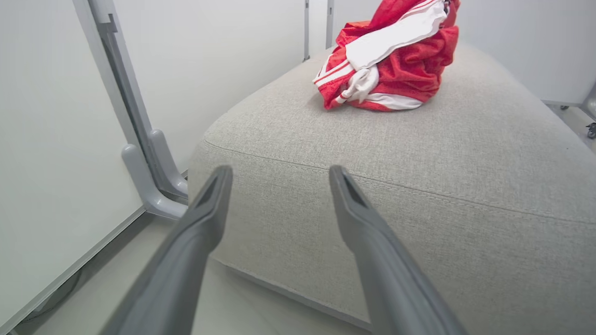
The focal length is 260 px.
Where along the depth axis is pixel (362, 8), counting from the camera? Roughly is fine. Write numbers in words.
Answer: One hundred fifteen centimetres.
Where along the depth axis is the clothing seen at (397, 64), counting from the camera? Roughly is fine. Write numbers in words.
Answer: Thirty-three centimetres.
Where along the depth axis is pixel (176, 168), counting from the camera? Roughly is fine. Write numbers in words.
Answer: Seventy centimetres.
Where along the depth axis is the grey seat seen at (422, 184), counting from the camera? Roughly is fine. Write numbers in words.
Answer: Twenty-seven centimetres.
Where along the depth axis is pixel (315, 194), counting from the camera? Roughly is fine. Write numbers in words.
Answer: Thirty centimetres.
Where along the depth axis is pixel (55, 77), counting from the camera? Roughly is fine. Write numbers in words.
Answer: Forty centimetres.
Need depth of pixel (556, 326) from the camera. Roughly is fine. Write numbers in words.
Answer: Twenty-five centimetres.
